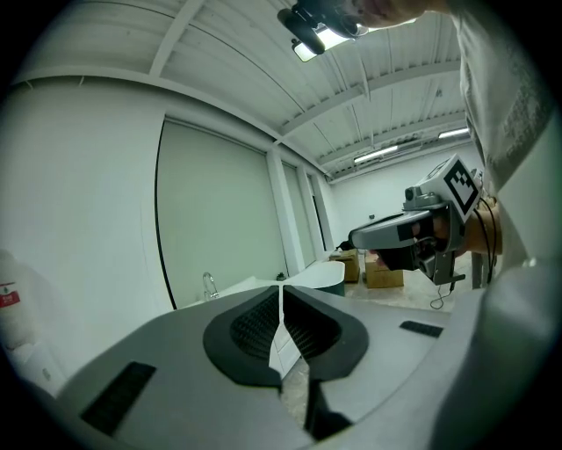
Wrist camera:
- the spot at pixel (344, 169) range from camera: 4.1 metres
- the spot at pixel (349, 254) ↔ the spot at pixel (221, 274) distance: 2.1 metres
- the spot at pixel (363, 217) camera range: 4.0 metres
